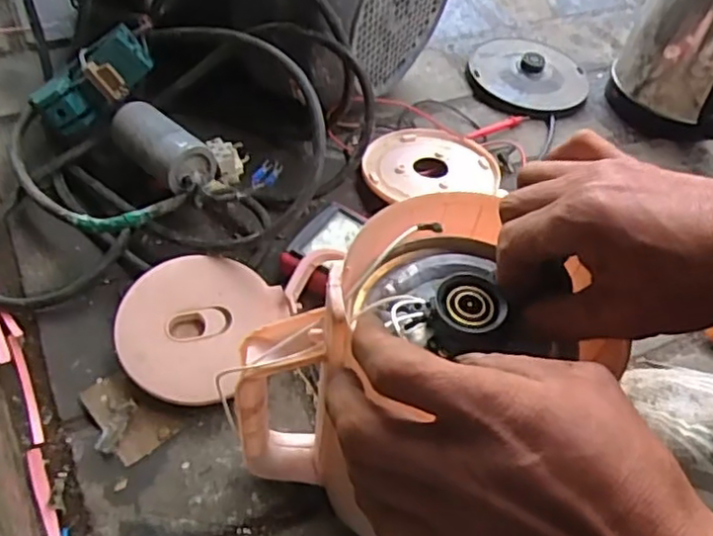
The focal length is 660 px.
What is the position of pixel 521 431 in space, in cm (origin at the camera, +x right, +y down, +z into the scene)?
(6.2, 6.1, 24.5)

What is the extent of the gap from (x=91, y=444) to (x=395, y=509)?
29.6 centimetres

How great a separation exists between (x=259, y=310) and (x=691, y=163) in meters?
0.550

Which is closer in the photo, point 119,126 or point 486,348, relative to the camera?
point 486,348

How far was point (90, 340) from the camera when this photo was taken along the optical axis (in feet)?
1.757

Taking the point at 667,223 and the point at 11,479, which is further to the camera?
the point at 11,479

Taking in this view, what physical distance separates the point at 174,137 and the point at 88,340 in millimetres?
189

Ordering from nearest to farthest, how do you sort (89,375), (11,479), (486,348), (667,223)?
(667,223) → (486,348) → (11,479) → (89,375)

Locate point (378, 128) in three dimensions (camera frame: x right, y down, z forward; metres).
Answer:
(0.026, -0.163, 0.767)

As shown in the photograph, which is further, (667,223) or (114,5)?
(114,5)

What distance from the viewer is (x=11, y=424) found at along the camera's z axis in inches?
19.24

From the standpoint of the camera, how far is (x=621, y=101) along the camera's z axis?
2.736ft

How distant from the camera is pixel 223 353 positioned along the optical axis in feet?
1.690

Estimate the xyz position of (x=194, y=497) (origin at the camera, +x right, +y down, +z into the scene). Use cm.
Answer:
(-11.5, 16.3, 46.8)

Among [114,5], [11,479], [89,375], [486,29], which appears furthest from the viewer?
[486,29]

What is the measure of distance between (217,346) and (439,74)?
1.626ft

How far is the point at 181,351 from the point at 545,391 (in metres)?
0.332

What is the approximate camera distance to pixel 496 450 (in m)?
0.245

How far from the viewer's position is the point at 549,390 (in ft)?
0.843

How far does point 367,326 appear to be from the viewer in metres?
0.278

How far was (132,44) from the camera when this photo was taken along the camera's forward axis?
2.056 feet

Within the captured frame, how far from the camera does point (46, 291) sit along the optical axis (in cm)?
56.8

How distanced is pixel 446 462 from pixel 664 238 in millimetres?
129
